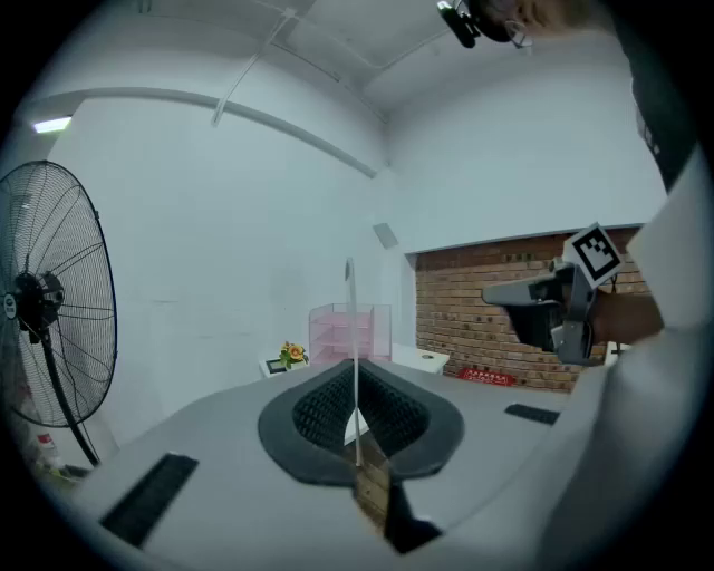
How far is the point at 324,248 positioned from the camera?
3.260 feet

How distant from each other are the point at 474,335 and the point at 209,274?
1.560 meters

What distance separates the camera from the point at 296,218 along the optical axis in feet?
2.872

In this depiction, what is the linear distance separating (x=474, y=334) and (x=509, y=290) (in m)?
1.089

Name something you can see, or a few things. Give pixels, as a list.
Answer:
- organizer (329, 335)

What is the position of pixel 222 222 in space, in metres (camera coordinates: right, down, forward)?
(-0.602, -0.271, 0.624)

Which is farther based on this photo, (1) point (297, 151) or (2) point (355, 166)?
(2) point (355, 166)

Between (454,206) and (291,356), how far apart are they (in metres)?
1.279

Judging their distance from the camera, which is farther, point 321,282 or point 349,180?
point 349,180

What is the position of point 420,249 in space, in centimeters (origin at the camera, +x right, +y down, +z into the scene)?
(47.4, -24.0, 117.6)

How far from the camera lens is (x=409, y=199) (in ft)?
4.068

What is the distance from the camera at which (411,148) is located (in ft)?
4.024

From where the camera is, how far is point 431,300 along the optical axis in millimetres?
1258

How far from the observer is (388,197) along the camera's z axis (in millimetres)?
1226

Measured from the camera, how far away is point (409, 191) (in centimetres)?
124.1

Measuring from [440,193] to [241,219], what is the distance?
1265mm

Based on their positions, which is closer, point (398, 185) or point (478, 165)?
point (478, 165)

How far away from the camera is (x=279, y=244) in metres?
0.813
